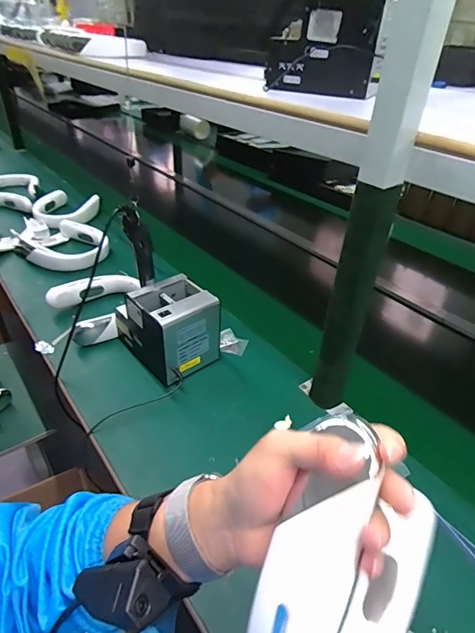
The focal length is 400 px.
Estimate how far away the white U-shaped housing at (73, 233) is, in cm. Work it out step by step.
Edge pixels: (26, 259), (107, 236)
Physical span ≈ 23.1 cm
Span in the image = √((107 - 26)² + (259 - 236)²) = 84 px
Distance from the camera = focal length × physical span / span in the image = 400 × 23.1 / 84 = 110.0 cm
